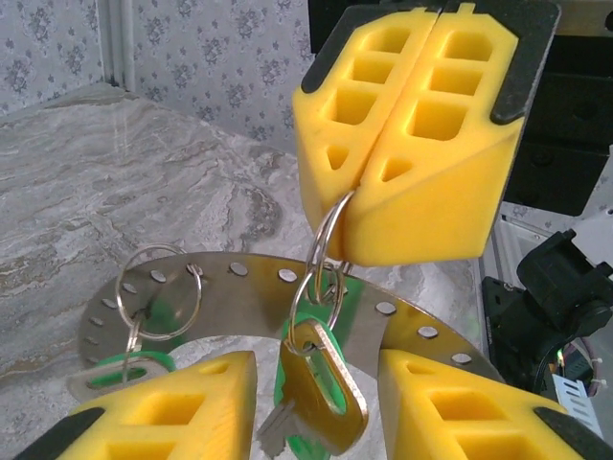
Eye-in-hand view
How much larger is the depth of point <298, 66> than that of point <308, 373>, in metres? 0.576 meters
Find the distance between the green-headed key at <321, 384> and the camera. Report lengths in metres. 0.084 meters
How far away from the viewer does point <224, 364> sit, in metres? 0.082 meters
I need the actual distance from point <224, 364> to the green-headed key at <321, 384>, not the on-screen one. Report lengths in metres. 0.022 meters
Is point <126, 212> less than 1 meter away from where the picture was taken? yes
